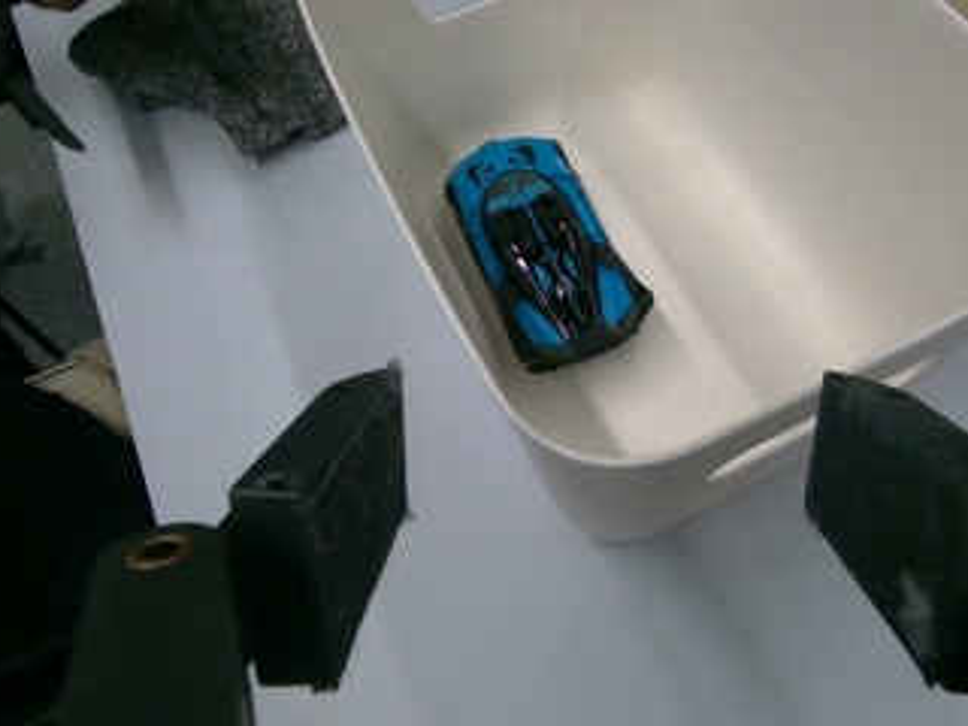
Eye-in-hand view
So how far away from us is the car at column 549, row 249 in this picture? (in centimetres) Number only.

31.3

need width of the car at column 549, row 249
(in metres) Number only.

0.063

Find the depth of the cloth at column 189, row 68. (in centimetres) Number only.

38.7

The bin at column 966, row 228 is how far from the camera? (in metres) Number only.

0.253

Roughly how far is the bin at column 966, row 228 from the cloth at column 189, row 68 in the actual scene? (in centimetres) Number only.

41.6

